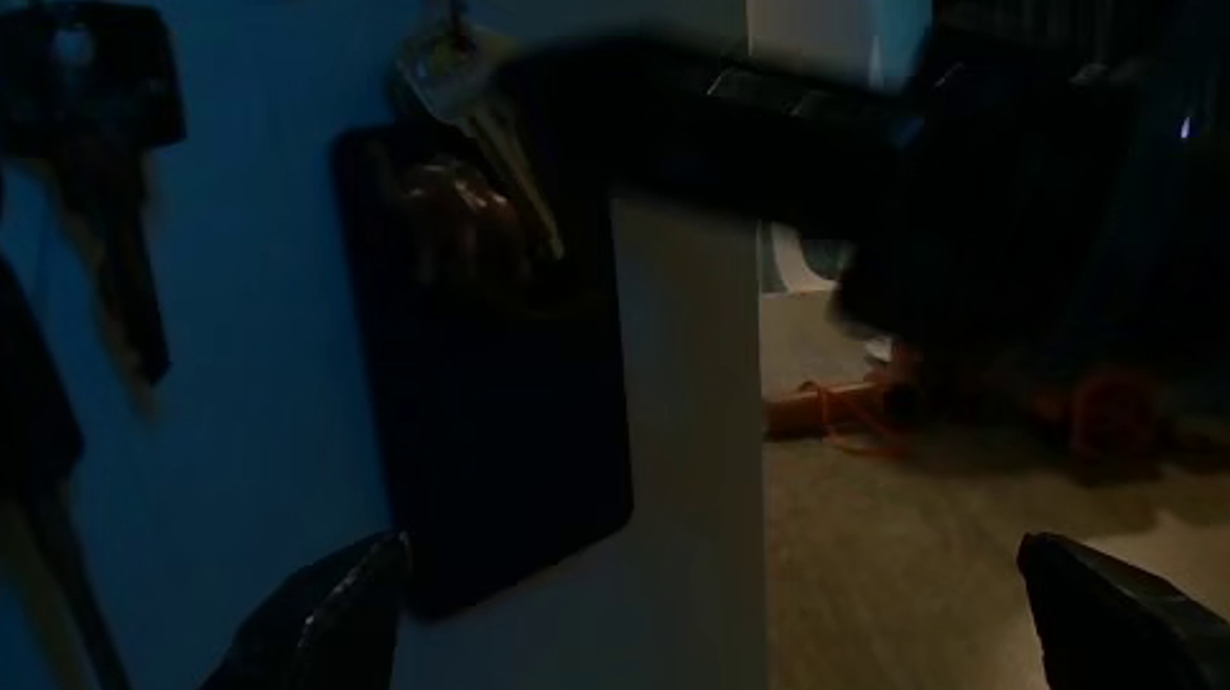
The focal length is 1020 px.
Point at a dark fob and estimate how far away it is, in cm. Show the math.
Position in the image: (82, 87)
Edge pixels: (61, 3), (155, 381)
Size in pixels = sqrt((155 - 61)**2 + (381 - 3)**2) = 390 px
Actual size ~ 5.3 cm
Depth = focal length * actual size / size in pixels = 1020 * 5.3 / 390 = 13.9 cm
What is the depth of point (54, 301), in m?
0.15
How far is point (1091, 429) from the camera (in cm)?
68.4
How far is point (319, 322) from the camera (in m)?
0.20
